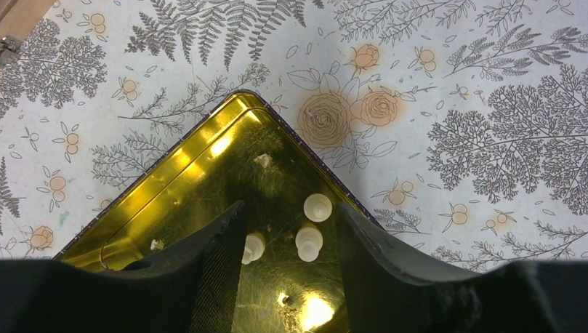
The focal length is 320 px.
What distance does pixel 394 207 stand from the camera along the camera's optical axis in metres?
0.230

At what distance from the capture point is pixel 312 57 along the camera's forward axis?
0.238m

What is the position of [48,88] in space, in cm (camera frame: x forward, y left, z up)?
(24.7, 19.5, 6.2)

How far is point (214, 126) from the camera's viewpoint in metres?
0.212

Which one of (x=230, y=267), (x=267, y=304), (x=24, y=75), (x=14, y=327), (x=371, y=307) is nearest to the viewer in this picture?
(x=14, y=327)

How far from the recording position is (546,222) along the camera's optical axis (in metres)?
0.224

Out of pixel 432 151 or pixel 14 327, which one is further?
pixel 432 151

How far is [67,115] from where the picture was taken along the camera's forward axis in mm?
245

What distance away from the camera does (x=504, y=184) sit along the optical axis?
0.227m

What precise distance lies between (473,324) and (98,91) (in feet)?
0.923

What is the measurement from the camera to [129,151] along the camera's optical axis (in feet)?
0.793

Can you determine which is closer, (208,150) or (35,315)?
(35,315)

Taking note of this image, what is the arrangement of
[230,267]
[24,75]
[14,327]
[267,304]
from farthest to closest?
[24,75]
[267,304]
[230,267]
[14,327]

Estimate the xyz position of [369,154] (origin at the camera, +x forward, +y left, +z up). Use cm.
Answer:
(23.3, -5.6, 0.9)

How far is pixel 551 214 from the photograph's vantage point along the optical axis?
225 mm

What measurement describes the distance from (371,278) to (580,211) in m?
0.234

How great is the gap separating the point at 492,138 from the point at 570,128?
0.182 ft

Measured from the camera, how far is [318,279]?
0.743ft

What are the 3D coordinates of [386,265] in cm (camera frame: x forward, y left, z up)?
(7.4, -2.2, -2.4)

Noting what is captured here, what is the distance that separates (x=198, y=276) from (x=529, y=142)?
251mm

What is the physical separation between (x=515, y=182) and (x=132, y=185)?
260 mm

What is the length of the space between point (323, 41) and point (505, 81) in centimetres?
13.7

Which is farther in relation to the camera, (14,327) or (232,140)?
(232,140)
